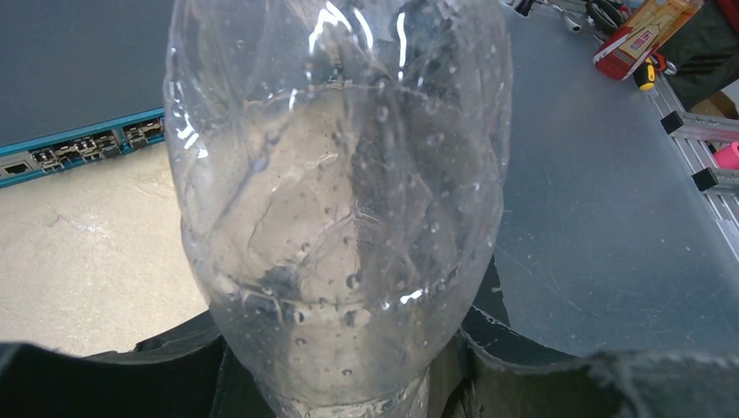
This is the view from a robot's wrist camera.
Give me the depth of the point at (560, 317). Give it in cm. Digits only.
39.8
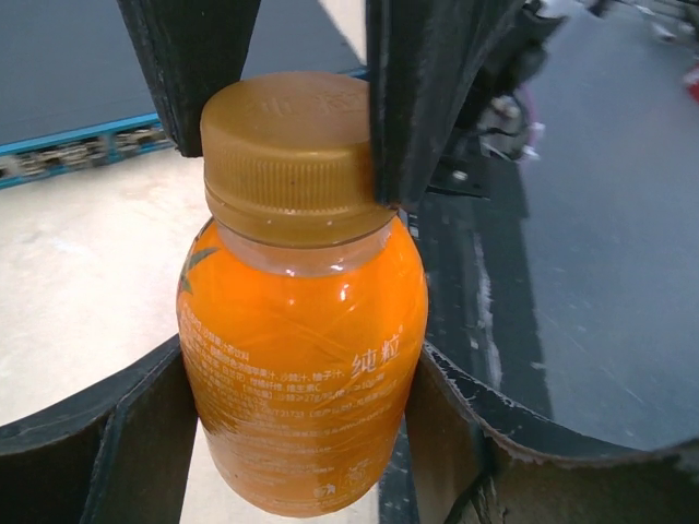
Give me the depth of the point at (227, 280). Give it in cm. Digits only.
9.5
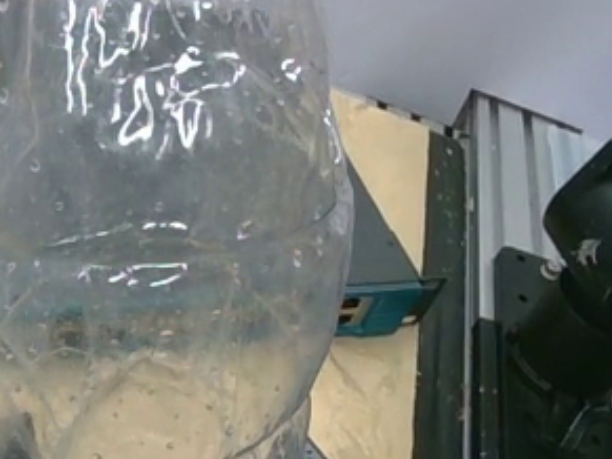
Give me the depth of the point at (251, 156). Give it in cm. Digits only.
9.4
